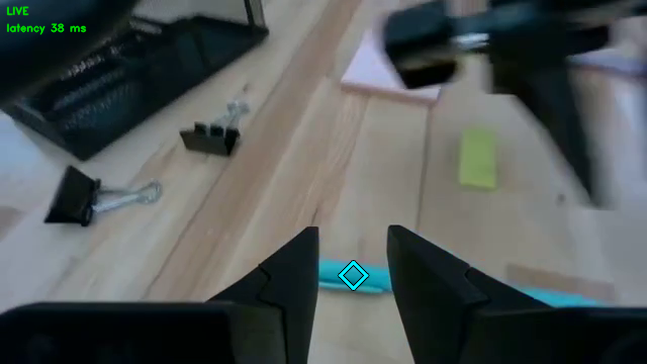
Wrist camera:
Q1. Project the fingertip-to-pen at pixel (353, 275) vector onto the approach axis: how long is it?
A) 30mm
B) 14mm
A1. A

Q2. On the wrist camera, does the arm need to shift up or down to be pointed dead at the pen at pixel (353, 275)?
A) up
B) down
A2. B

